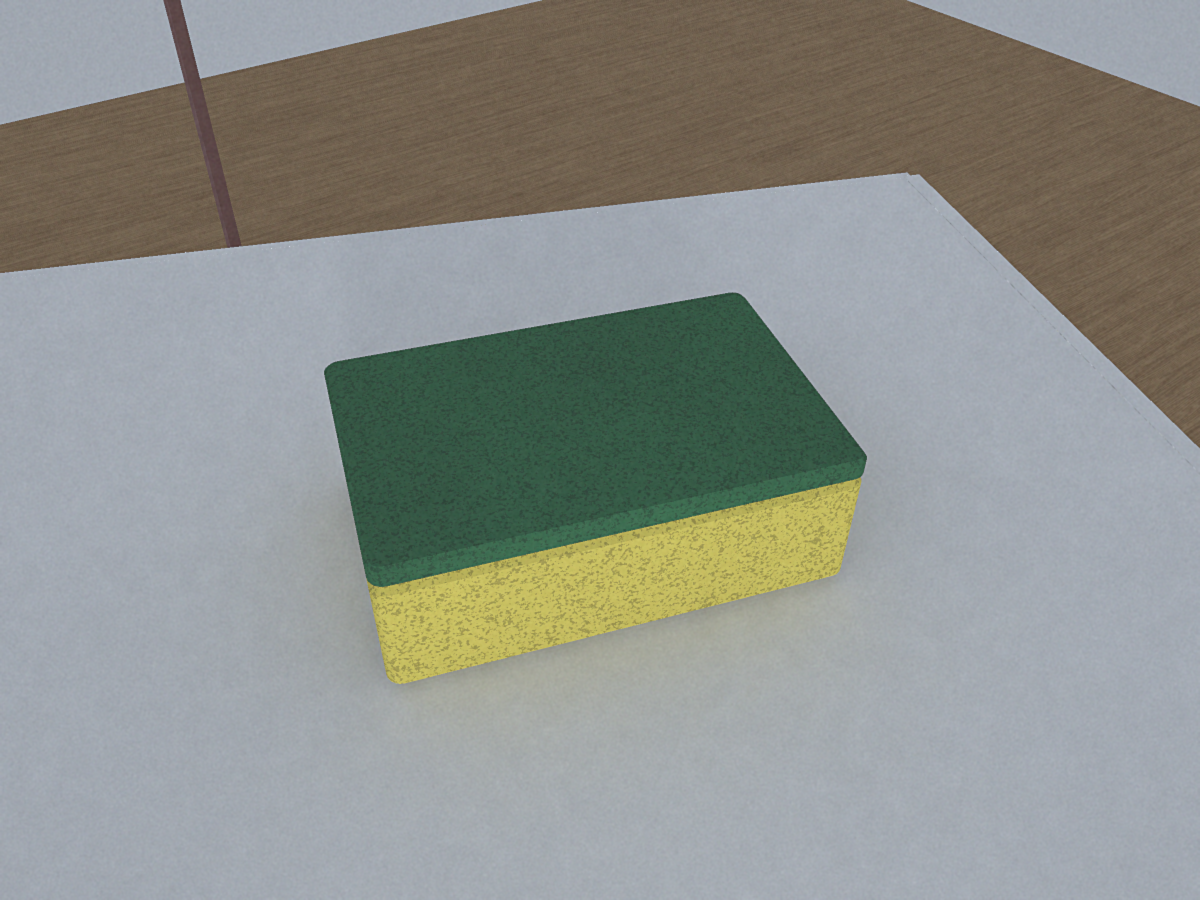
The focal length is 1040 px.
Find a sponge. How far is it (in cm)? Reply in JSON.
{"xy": [585, 479], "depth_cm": 22.7}
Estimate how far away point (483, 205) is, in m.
3.649
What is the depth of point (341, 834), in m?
0.207
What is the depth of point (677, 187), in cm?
376.4
